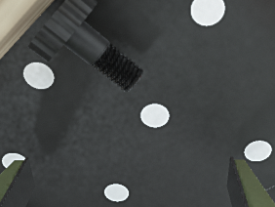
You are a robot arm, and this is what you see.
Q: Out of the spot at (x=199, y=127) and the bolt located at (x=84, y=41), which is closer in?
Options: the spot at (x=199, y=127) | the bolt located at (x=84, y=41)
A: the bolt located at (x=84, y=41)
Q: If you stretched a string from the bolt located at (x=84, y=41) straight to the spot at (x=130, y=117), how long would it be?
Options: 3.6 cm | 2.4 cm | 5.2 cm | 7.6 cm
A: 3.6 cm
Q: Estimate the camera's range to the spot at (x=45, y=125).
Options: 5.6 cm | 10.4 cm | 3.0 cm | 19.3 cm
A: 10.4 cm
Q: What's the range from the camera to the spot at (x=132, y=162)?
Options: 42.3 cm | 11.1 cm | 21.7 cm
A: 11.1 cm
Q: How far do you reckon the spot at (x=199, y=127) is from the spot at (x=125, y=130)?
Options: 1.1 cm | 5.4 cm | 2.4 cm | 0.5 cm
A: 2.4 cm
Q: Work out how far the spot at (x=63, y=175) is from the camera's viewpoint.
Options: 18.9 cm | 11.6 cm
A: 11.6 cm
